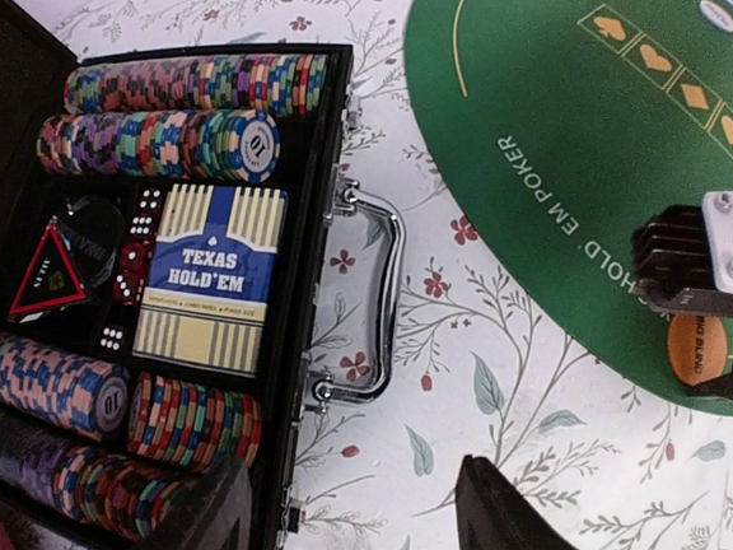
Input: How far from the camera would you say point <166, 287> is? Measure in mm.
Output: approximately 194 mm
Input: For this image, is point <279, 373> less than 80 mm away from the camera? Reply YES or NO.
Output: NO
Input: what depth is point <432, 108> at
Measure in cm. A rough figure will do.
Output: approximately 25 cm
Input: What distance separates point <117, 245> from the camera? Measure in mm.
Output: approximately 215 mm
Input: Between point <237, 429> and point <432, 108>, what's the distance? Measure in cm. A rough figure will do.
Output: approximately 21 cm
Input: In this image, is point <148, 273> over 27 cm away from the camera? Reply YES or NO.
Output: NO
